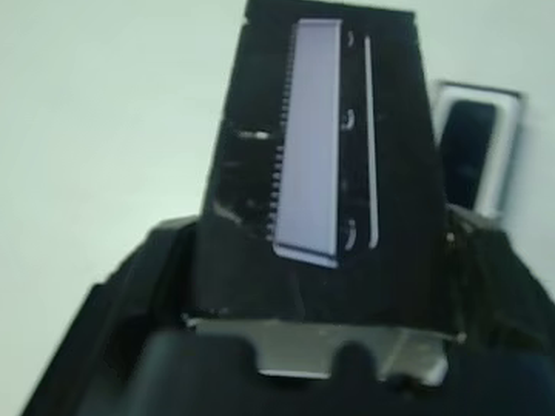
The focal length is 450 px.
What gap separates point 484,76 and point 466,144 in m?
0.078

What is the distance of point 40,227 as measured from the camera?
31.6cm

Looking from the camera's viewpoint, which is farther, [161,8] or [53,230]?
[161,8]

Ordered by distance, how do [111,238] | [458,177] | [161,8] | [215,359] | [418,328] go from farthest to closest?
[161,8]
[111,238]
[458,177]
[418,328]
[215,359]

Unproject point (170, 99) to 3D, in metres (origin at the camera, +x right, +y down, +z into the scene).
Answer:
(-0.077, -0.078, 0.350)

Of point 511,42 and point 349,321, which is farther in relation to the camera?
point 511,42

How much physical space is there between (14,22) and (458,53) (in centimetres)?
37.1

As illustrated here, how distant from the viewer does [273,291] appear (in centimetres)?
8.8

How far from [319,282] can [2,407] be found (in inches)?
10.03

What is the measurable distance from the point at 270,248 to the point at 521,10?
0.326 metres

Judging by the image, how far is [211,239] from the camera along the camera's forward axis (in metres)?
0.096

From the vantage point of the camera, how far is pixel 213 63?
360 millimetres

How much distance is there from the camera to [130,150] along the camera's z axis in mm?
334

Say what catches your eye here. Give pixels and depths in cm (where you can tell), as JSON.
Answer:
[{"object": "box", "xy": [511, 133], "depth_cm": 25.4}, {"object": "lid", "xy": [321, 148]}]

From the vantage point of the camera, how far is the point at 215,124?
1.086 feet

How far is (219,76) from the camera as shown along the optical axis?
1.156 ft

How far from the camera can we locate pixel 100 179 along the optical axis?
1.071 feet

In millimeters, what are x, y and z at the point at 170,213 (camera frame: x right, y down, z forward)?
(-68, 4, 301)
